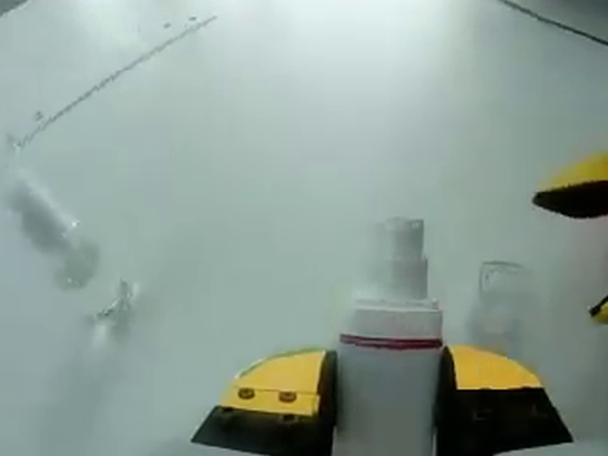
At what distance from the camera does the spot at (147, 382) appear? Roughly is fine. Around 20 cm
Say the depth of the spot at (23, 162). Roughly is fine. Around 32 cm
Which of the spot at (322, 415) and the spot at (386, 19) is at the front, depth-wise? The spot at (322, 415)
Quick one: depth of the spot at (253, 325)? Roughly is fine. Around 22 cm
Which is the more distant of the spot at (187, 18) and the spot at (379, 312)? The spot at (187, 18)
